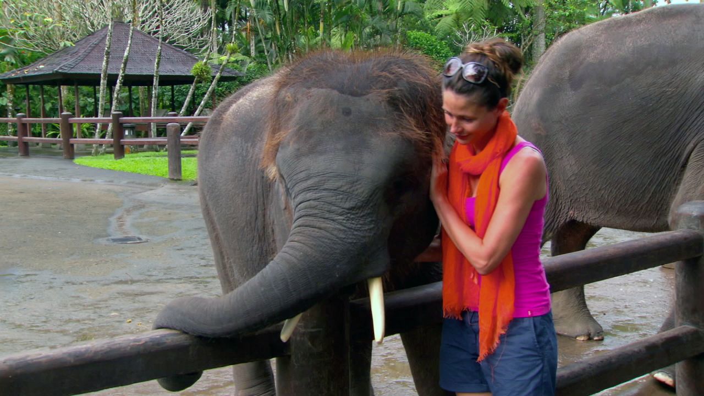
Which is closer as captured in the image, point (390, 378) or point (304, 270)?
point (304, 270)

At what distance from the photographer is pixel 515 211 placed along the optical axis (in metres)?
2.02

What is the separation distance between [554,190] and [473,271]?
314 cm

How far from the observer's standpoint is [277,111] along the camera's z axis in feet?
8.11

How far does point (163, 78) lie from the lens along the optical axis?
2302cm

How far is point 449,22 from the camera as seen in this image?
106 ft

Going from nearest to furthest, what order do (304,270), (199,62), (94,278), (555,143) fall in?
1. (304,270)
2. (555,143)
3. (94,278)
4. (199,62)

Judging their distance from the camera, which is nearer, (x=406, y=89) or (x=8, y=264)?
(x=406, y=89)

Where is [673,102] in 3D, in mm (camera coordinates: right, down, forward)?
(2060, -615, 4664)

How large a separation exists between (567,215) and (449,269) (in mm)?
3122

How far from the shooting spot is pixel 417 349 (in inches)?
113

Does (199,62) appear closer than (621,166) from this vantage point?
No

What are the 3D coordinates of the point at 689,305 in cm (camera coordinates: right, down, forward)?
(156, 50, 336)

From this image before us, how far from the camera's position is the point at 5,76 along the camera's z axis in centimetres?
2302

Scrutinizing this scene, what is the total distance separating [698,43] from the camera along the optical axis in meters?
4.64

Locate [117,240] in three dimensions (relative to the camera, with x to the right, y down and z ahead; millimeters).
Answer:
(-2606, 467, 8086)

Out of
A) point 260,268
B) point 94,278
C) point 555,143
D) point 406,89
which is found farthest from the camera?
point 94,278

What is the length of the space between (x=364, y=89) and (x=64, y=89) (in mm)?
28317

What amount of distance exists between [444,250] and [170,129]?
1132 centimetres

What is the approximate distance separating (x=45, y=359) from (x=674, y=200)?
4.09m

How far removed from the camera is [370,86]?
2.35 meters

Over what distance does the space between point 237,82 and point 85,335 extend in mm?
22321

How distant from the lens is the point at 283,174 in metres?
2.25
